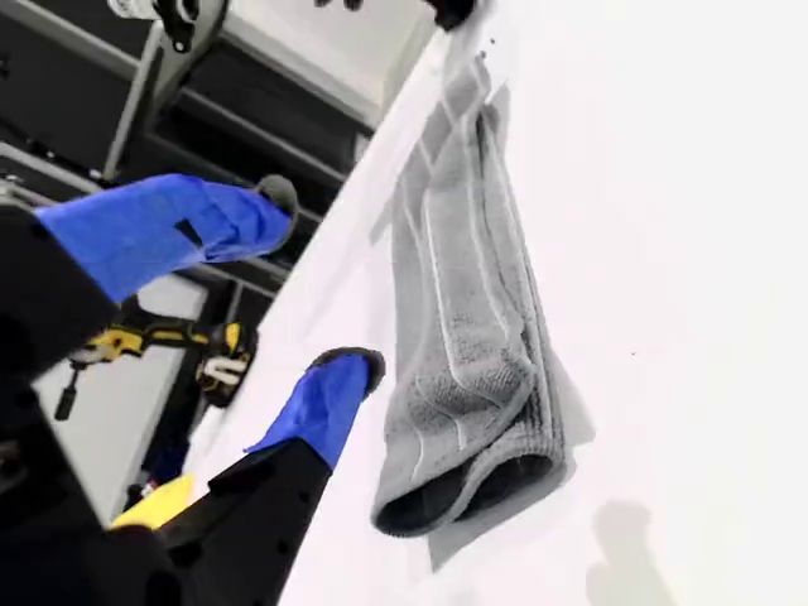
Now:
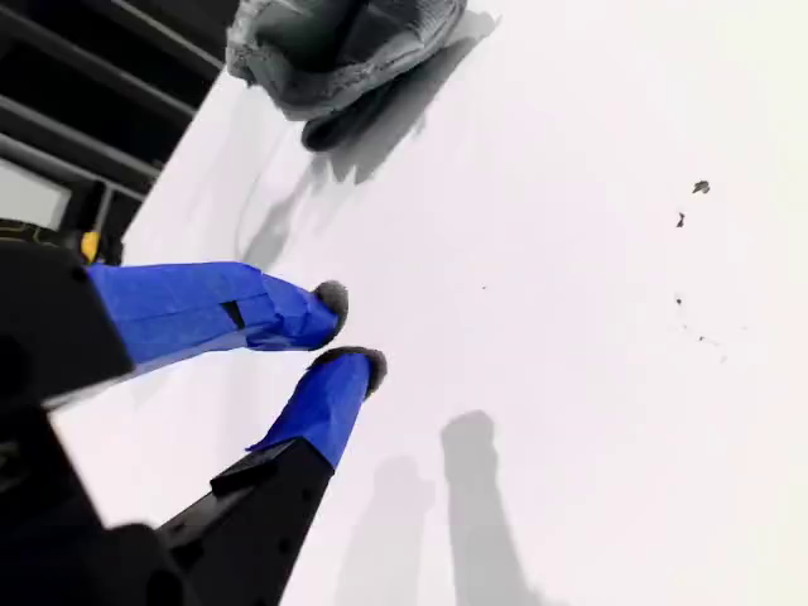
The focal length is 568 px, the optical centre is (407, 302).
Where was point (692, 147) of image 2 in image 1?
out of view
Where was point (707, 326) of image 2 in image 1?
out of view
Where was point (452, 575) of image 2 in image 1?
out of view
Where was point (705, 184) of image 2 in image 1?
out of view
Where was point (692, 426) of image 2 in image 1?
out of view
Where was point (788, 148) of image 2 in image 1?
out of view
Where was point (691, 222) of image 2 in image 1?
out of view
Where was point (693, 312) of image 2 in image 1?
out of view
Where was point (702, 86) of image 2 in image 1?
out of view
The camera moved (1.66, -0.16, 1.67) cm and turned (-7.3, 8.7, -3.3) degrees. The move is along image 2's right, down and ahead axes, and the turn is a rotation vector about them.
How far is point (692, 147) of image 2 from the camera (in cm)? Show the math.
Match in image 1: out of view, so can't triangulate
Depth ≈ 12.8 cm
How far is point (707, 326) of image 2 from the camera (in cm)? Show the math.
Match in image 1: out of view, so can't triangulate
Depth ≈ 11.4 cm
